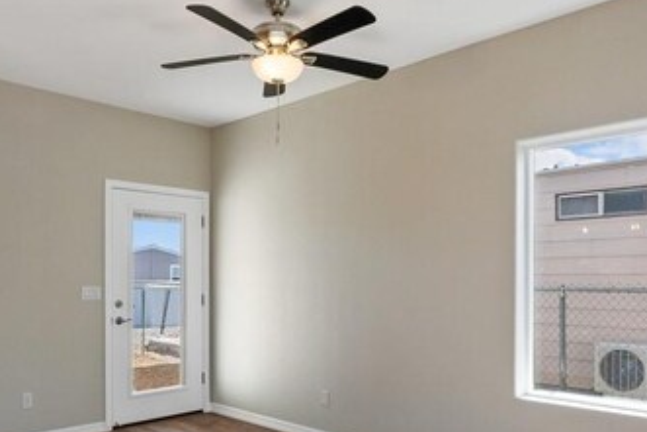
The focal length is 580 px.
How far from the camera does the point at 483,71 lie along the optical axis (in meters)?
3.90

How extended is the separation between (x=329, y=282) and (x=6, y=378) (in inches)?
105

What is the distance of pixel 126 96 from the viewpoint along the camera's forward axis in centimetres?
500

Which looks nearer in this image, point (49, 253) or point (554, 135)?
point (554, 135)

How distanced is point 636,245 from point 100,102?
431 cm

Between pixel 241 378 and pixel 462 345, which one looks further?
pixel 241 378

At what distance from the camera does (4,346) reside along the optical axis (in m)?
4.39

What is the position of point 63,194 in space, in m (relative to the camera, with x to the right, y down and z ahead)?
(-2.20, -0.17, 4.84)

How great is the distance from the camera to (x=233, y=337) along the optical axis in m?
5.55

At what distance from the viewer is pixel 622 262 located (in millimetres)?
3388

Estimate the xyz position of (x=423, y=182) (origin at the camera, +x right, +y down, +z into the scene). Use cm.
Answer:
(70, -22, 416)

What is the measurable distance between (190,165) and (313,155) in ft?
4.85

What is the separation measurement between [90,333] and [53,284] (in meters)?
0.54

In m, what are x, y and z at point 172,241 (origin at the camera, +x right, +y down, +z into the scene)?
(-1.48, 0.26, 5.60)

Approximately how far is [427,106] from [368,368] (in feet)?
6.54

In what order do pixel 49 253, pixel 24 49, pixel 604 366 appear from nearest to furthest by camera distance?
pixel 604 366 < pixel 24 49 < pixel 49 253

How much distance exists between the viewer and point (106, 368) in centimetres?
493

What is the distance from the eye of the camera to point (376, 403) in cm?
430

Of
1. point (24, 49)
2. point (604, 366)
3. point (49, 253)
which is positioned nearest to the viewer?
point (604, 366)

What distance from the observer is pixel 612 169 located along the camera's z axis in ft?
11.4

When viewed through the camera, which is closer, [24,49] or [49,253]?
[24,49]

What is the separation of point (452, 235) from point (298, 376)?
75.6 inches

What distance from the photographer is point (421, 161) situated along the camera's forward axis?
4.19 m
